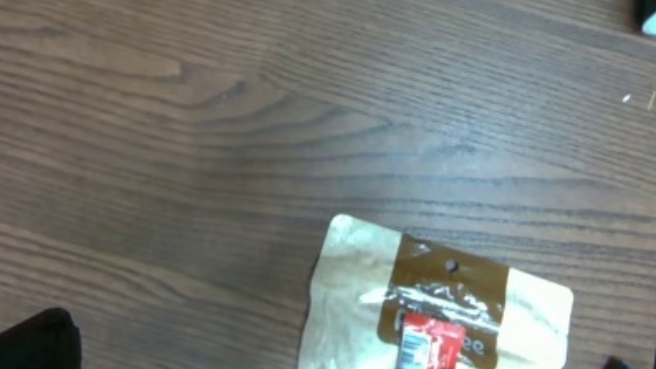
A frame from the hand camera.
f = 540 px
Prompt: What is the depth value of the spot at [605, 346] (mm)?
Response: Approximately 327 millimetres.

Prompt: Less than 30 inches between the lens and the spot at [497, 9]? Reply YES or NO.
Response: YES.

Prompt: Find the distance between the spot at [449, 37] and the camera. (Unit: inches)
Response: Looks like 12.8 inches.

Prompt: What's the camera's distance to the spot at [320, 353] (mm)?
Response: The camera is 317 millimetres from the spot at [320, 353].

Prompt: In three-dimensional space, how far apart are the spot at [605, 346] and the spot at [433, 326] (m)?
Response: That's roughly 0.119 metres.

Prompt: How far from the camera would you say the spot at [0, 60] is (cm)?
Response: The camera is 33.4 centimetres from the spot at [0, 60].

